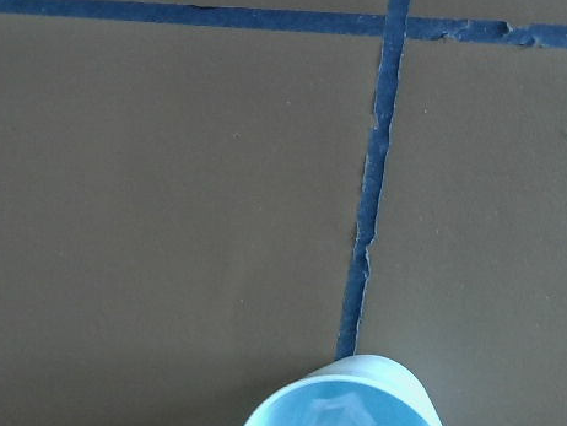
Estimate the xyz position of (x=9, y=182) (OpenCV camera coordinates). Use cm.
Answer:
(-14.9, -1.6, 31.4)

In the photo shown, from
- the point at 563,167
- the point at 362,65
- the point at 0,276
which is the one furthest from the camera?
the point at 0,276

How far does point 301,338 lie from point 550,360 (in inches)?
4.37

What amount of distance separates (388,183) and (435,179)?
2.1 cm

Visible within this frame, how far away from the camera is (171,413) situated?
28.5cm

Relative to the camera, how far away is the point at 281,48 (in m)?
0.275

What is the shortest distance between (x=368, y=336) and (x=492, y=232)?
0.240 ft

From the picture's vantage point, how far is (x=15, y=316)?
0.311 meters

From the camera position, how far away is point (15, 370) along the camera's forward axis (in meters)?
0.310

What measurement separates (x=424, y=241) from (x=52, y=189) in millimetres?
195

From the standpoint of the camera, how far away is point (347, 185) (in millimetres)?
265

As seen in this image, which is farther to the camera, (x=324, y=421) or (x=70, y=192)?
(x=70, y=192)

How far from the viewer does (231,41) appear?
28.2 cm

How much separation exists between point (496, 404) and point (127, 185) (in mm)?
207

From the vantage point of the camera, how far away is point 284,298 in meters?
0.271

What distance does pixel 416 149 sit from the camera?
25.7 centimetres

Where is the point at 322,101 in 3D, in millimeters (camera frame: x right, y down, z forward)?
(18, -52, 269)

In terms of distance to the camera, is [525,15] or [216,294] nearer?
[525,15]

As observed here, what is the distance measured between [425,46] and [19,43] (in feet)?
0.705

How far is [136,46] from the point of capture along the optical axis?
0.296 meters

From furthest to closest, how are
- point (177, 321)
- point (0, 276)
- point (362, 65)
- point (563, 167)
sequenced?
point (0, 276), point (177, 321), point (362, 65), point (563, 167)

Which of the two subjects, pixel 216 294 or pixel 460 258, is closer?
pixel 460 258

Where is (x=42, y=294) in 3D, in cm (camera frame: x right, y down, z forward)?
(-12.9, 4.4, 30.7)
